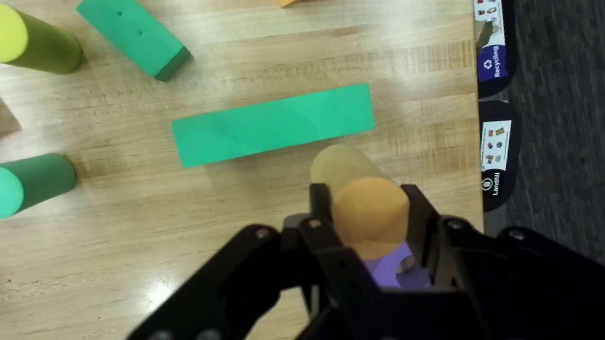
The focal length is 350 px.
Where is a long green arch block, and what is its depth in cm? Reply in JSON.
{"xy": [274, 125], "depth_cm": 26.0}
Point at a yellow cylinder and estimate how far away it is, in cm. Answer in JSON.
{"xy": [51, 45], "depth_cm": 25.9}
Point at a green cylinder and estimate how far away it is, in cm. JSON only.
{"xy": [47, 182], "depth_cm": 27.6}
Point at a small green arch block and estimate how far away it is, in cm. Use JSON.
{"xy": [132, 38], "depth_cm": 27.4}
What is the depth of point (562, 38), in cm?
144.0
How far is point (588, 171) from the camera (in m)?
1.574
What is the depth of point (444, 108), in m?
0.359
